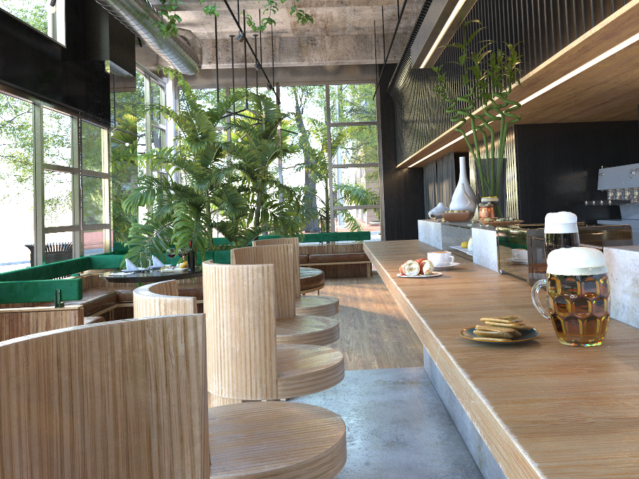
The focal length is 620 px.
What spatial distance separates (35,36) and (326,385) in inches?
228

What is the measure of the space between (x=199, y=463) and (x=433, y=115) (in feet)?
21.4

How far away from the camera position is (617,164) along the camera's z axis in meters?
5.66

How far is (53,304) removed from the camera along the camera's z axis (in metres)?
6.42

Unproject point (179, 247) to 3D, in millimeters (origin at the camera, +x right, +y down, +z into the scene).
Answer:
(-1617, 79, 7431)

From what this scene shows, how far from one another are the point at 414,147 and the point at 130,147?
402 centimetres

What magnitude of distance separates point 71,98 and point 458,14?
5.64 metres

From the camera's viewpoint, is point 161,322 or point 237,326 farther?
point 237,326

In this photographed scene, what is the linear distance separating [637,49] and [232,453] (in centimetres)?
261

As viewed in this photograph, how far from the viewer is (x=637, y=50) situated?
9.51 ft

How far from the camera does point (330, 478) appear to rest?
1.61 m

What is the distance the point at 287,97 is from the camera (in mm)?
12022

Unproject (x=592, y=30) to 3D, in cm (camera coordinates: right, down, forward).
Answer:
(119, -91, 259)

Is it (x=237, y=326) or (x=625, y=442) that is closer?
(x=625, y=442)

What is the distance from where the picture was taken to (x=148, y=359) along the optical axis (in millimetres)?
1203

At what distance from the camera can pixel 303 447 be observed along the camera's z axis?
1.62 meters

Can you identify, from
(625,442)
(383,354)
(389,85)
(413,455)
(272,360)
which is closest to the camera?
(625,442)

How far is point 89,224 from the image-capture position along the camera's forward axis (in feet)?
26.1

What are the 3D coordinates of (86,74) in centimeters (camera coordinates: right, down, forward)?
(-291, -206, 786)

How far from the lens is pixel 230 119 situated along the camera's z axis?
1208 centimetres

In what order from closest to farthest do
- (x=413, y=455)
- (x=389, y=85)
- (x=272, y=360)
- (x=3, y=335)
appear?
1. (x=272, y=360)
2. (x=413, y=455)
3. (x=3, y=335)
4. (x=389, y=85)

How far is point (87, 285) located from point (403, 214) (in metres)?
6.05
